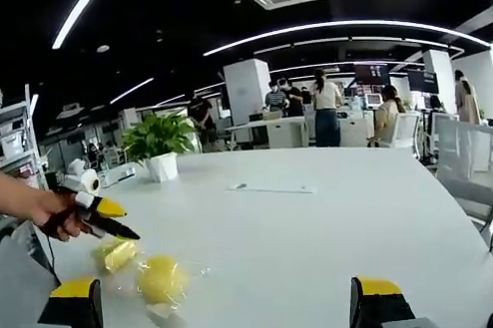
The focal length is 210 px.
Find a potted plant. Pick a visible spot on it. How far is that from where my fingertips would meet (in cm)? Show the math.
Where the fingertips would meet: pixel (243, 275), depth ≈ 12.8 cm
Potted plant: pixel (152, 144), depth ≈ 84.3 cm
Ahead = object depth - fingertip depth = 84.3 - 12.8 = 71.5 cm
Right of the fingertips ≈ -32.5 cm
Down from the fingertips ≈ -25.0 cm
Straight-line distance = √(ahead² + right² + down²) = √(71.5² + (-32.5)² + (-25.0)²) = 82.4 cm
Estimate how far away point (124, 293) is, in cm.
30.8
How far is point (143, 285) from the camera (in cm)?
29.7
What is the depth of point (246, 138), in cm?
459.8
